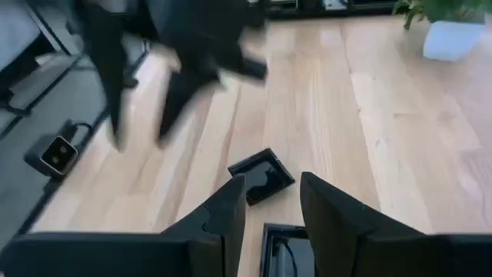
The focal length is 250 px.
Operator: What's the straight-line gap from fingertip to the square plate near x=269, y=178? Answer in millimetres. Roughly is fine.
Robot: 205 mm.
